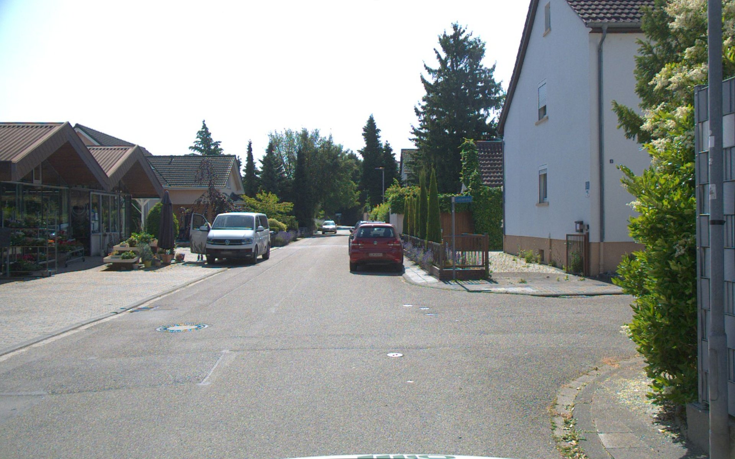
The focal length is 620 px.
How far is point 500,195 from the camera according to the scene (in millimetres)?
30998

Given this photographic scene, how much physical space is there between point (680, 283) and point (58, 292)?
1437cm

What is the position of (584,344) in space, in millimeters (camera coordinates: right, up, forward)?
(2665, -1431, 7794)

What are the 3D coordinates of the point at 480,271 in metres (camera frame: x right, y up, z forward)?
(2.89, -1.17, 16.65)

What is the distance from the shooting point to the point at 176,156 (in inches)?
1967

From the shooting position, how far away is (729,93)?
3.87 meters

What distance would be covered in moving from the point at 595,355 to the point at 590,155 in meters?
10.7

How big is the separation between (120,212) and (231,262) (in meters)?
7.11

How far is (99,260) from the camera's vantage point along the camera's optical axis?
2404 centimetres

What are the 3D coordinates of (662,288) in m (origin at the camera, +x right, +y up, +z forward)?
(2.15, -0.44, 4.59)

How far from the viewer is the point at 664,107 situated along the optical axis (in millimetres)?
5670

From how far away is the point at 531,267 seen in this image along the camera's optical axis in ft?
63.9

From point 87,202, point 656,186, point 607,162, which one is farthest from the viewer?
point 87,202

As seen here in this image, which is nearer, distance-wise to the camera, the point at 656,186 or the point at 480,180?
the point at 656,186

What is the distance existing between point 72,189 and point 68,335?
1626 cm

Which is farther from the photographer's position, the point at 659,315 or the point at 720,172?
the point at 659,315

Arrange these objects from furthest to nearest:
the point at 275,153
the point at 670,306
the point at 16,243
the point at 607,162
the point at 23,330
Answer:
the point at 275,153, the point at 16,243, the point at 607,162, the point at 23,330, the point at 670,306

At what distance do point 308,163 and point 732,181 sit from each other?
216ft

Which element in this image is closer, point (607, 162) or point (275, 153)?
point (607, 162)

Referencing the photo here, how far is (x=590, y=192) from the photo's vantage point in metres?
16.8

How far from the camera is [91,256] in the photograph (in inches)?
998

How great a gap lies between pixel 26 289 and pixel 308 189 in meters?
50.4

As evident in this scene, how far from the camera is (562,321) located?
382 inches
